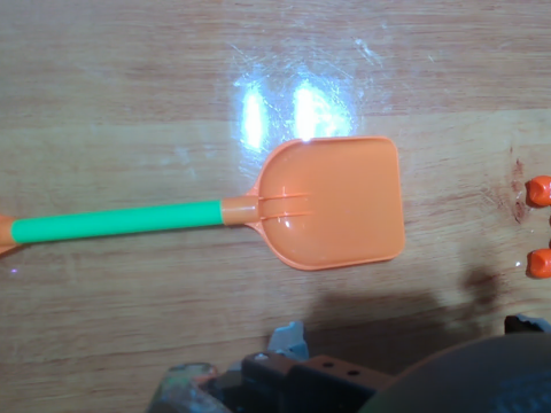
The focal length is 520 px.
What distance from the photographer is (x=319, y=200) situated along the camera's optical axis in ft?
1.340

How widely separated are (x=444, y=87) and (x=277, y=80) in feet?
0.448

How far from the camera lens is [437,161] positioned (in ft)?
1.369

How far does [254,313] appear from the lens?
43.1 cm

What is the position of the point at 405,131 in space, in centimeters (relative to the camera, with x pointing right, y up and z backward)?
(10.6, 6.1, -41.9)

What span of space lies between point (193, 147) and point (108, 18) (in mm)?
124

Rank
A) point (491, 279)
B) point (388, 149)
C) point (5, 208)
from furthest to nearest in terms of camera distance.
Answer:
point (5, 208), point (491, 279), point (388, 149)

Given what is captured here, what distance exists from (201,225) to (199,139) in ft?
0.245

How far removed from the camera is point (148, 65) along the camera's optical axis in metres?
0.433

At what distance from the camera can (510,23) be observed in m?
0.410

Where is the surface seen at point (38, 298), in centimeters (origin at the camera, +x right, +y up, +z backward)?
(-19.5, -7.6, -44.5)

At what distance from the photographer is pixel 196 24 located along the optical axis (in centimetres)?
43.0

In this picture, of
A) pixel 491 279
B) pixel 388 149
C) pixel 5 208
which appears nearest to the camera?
pixel 388 149

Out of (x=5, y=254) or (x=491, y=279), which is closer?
(x=491, y=279)

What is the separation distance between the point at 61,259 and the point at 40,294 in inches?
1.32

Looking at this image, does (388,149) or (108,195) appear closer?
(388,149)

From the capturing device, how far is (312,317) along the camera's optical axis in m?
0.428

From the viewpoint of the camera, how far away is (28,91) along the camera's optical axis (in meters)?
0.441

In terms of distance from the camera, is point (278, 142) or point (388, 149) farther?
point (278, 142)

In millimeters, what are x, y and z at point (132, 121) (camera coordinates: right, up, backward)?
(-116, 70, -436)

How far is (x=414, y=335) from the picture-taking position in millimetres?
422

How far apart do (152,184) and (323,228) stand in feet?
0.478

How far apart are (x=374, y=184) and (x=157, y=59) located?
8.02 inches
